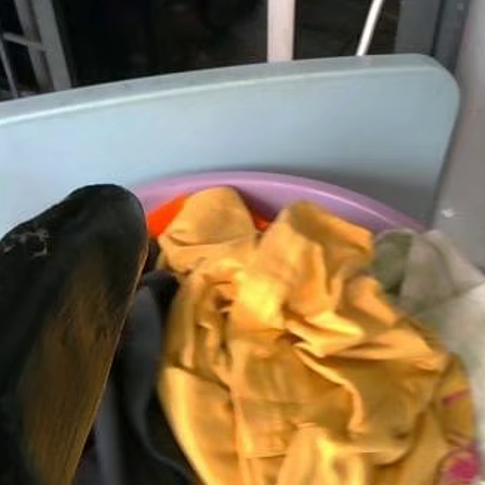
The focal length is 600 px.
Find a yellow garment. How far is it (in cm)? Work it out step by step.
Location: (306, 396)
Endpoints: (163, 359), (456, 359)
Size in the image = 456 - 163 = 293 px
Real size ~ 13.6 cm
Depth = focal length * real size / size in the image = 600 * 13.6 / 293 = 27.8 cm
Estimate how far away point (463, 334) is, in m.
0.300
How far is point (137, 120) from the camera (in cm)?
41.5
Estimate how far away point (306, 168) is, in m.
0.477
